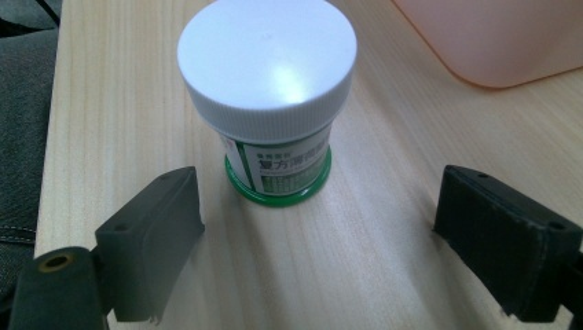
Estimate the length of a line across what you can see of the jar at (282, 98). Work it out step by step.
Physical size ≈ 3.3 cm
Endpoints: (191, 98), (345, 98)
Apparent size = 345 − 191 = 154 px
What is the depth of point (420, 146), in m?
0.116
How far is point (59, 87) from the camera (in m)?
0.134
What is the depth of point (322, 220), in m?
0.103
